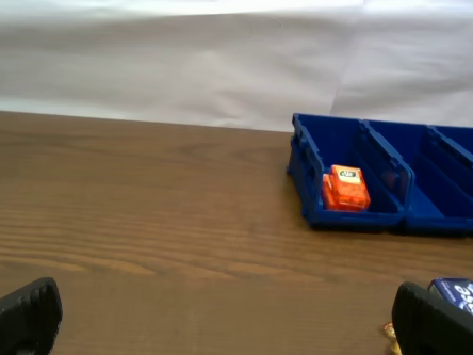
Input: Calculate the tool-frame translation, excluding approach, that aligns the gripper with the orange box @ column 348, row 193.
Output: right 12.8 cm and down 11.8 cm
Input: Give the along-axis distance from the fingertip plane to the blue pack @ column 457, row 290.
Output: 16.4 cm
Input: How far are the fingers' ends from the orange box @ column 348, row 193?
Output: 32.5 cm
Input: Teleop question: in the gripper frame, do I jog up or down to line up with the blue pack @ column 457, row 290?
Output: down
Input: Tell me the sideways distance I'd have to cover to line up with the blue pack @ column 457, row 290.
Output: right 19.8 cm
